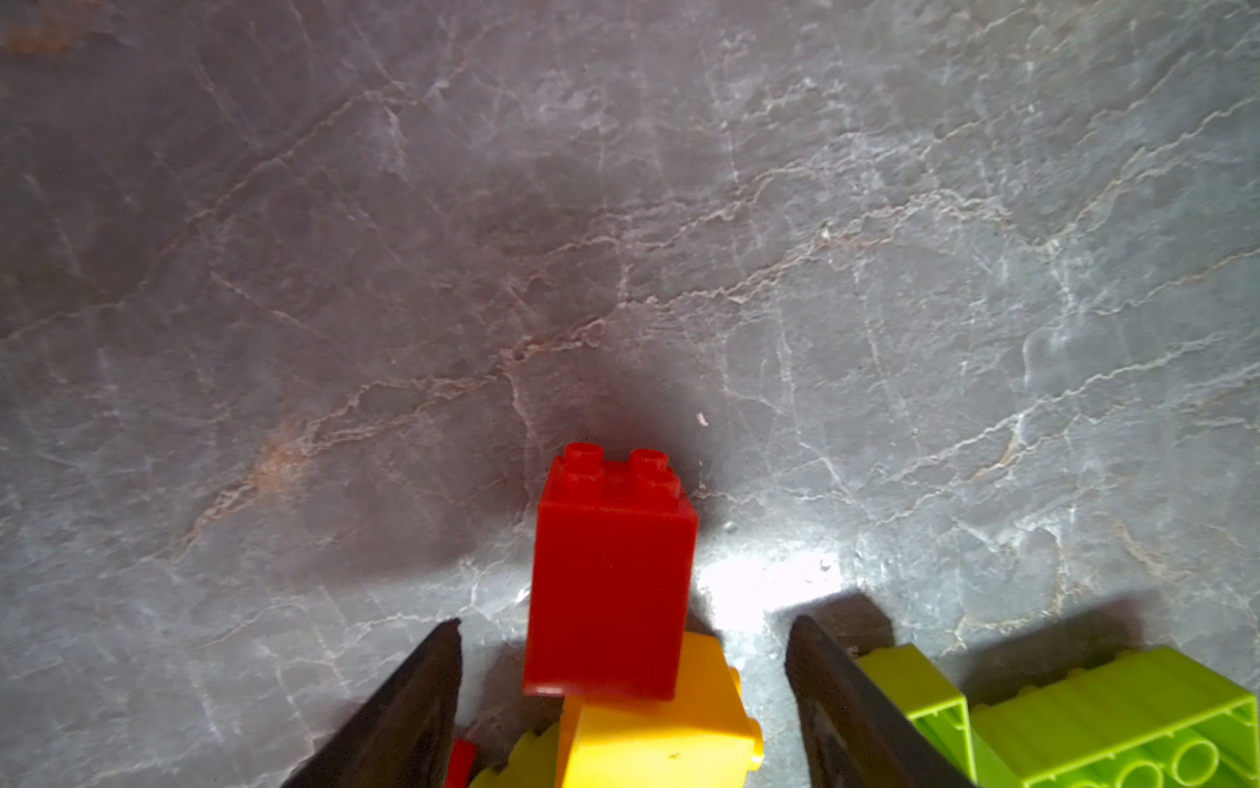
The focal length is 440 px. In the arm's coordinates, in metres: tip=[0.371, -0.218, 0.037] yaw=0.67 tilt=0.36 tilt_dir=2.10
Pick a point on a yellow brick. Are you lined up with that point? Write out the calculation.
Yellow brick: at (655, 737)
Where the gripper would land: (621, 647)
Error right in the image ≈ 0.006 m
Error up in the image ≈ -0.016 m
Image right, in the arm's axes = (cos(yaw), sin(yaw)) = (cos(0.67), sin(0.67)) = (0.784, 0.621)
Image up, in the arm's axes = (-sin(yaw), cos(yaw)) = (-0.621, 0.784)
Move = error right × image right + error up × image up = 0.006 × (0.784, 0.621) + (-0.016) × (-0.621, 0.784) = (0.015, -0.009) m
Goal = tip + move = (0.371, -0.218) + (0.015, -0.009) = (0.386, -0.227) m
Length of the move = √(0.015² + (-0.009)²) = 0.017 m
Lined up (within 0.02 m)? 0.017 < 0.02, so yes
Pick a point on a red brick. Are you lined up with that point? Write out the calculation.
Red brick: at (611, 580)
Where the gripper would land: (621, 647)
Error right in the image ≈ -0.002 m
Error up in the image ≈ 0.017 m
Image right, in the arm's axes = (cos(yaw), sin(yaw)) = (cos(0.67), sin(0.67)) = (0.784, 0.621)
Image up, in the arm's axes = (-sin(yaw), cos(yaw)) = (-0.621, 0.784)
Move = error right × image right + error up × image up = -0.002 × (0.784, 0.621) + 0.017 × (-0.621, 0.784) = (-0.012, 0.012) m
Goal = tip + move = (0.371, -0.218) + (-0.012, 0.012) = (0.359, -0.206) m
Length of the move = √((-0.012)² + 0.012²) = 0.017 m
Lined up (within 0.02 m)? 0.017 < 0.02, so yes
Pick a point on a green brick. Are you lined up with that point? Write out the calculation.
Green brick: at (1117, 723)
Where the gripper would land: (621, 647)
Error right in the image ≈ 0.133 m
Error up in the image ≈ -0.034 m
Image right, in the arm's axes = (cos(yaw), sin(yaw)) = (cos(0.67), sin(0.67)) = (0.784, 0.621)
Image up, in the arm's axes = (-sin(yaw), cos(yaw)) = (-0.621, 0.784)
Move = error right × image right + error up × image up = 0.133 × (0.784, 0.621) + (-0.034) × (-0.621, 0.784) = (0.125, 0.056) m
Goal = tip + move = (0.371, -0.218) + (0.125, 0.056) = (0.496, -0.162) m
Length of the move = √(0.125² + 0.056²) = 0.137 m
Lined up (within 0.02 m)? 0.137 ≥ 0.02, so no
